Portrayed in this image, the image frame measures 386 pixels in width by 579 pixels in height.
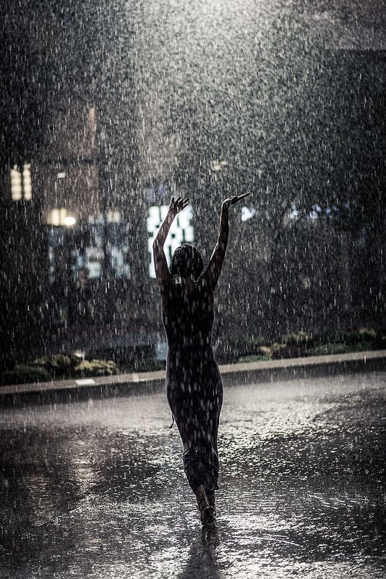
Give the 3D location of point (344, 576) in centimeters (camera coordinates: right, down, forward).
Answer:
(78, 148, 422)

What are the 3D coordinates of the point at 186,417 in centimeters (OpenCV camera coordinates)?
(-5, 86, 546)

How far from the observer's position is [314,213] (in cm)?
2355

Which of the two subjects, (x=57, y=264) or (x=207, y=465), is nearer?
(x=207, y=465)

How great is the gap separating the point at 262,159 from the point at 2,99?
787 cm

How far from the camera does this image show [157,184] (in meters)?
25.7

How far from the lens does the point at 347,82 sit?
74.6 feet

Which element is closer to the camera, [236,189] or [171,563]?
[171,563]

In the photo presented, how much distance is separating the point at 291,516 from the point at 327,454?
74.1 inches

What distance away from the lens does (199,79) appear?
2295 cm

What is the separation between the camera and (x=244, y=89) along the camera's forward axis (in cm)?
2253

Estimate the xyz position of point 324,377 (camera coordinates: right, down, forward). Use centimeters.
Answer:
(199, 132, 1227)

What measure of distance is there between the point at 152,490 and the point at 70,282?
2014 cm

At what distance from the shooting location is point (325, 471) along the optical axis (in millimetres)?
6605

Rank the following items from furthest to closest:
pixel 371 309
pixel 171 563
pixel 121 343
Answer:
pixel 371 309
pixel 121 343
pixel 171 563

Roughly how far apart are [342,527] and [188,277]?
6.22 feet

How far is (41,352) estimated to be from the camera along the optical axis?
1923 centimetres

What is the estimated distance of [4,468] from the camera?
24.2 ft

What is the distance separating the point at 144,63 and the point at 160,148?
257cm

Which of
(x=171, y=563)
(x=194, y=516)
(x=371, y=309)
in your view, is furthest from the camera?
(x=371, y=309)

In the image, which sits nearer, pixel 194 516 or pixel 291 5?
pixel 194 516

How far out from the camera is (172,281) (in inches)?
219

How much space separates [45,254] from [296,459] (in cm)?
1972
